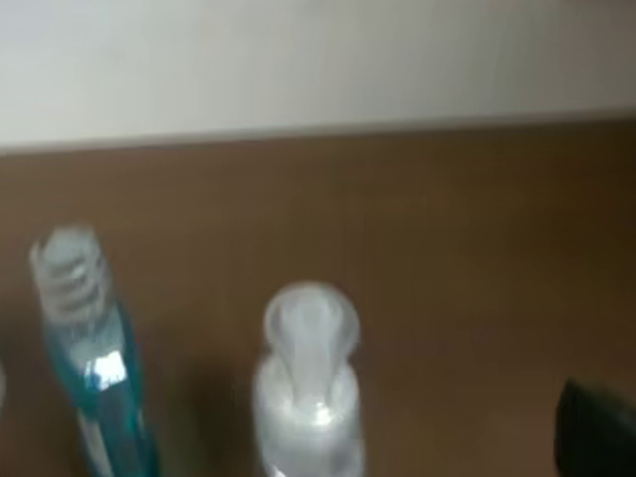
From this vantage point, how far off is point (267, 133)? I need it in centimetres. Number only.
66.5
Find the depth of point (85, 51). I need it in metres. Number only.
0.581
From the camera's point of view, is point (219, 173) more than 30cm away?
yes
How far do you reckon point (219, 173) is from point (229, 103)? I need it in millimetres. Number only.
83
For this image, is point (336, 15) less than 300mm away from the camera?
no
